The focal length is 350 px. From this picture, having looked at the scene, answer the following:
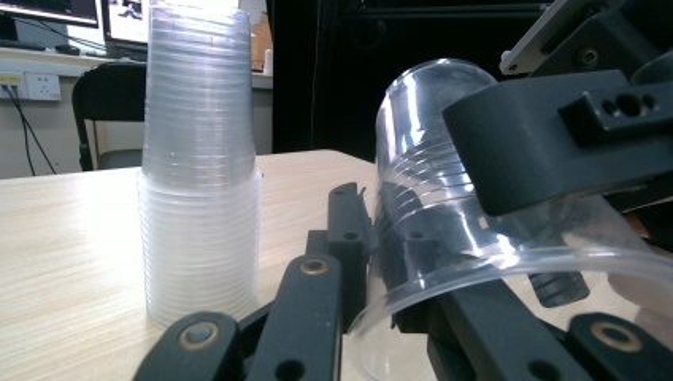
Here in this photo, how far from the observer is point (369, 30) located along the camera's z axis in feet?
4.582

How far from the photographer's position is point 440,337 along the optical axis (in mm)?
69

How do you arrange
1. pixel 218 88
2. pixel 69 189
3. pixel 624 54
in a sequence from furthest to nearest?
1. pixel 69 189
2. pixel 218 88
3. pixel 624 54

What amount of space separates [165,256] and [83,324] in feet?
0.239

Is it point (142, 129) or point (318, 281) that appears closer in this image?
point (318, 281)

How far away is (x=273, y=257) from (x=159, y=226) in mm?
129

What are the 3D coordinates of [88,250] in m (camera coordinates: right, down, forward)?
(-0.204, 0.049, 0.280)

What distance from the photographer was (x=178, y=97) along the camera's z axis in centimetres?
17.0

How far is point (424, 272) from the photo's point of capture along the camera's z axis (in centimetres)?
6.9

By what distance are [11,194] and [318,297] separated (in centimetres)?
44.3

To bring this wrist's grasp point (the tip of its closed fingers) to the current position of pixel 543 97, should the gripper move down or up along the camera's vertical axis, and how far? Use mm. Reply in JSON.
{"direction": "up", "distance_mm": 22}

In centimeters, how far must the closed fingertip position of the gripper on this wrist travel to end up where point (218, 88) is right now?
11.1

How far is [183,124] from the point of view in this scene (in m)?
0.173

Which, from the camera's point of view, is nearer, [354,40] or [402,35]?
[402,35]

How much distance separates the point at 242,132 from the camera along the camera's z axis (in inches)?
7.58

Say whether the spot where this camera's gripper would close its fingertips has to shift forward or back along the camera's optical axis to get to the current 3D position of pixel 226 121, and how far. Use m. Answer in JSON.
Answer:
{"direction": "forward", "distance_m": 0.070}

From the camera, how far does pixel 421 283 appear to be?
0.068m

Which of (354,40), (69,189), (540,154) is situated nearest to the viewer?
(540,154)

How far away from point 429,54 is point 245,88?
1.190 meters

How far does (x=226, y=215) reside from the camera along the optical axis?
0.195 metres

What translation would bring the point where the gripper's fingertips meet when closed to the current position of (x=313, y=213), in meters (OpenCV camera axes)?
(-0.037, 0.019, 0.292)

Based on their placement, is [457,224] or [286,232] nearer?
[457,224]

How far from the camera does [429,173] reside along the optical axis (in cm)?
8.5

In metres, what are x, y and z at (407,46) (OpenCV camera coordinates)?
(0.263, -0.540, 1.288)

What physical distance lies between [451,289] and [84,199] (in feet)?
1.375

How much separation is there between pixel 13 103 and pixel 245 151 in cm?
141.0

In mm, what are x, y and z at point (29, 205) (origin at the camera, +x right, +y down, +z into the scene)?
(-304, 15, 338)
